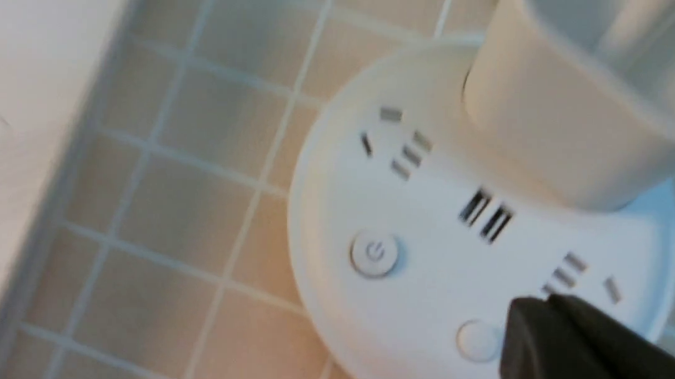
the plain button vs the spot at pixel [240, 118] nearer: the plain button
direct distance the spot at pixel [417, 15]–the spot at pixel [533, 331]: 17 cm
